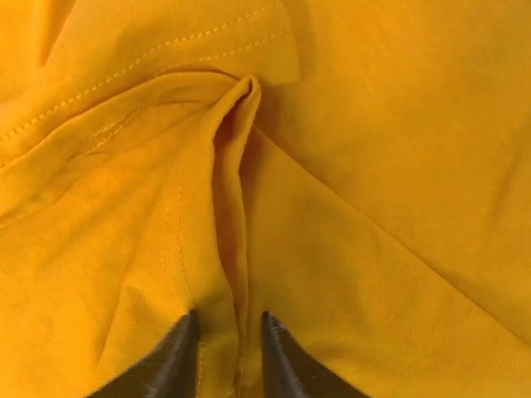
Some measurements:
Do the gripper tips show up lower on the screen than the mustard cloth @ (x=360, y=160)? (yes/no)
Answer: yes
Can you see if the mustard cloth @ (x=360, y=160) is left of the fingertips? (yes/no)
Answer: no
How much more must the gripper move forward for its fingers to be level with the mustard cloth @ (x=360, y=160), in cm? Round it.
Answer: 3
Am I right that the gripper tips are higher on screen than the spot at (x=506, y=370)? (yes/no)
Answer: yes
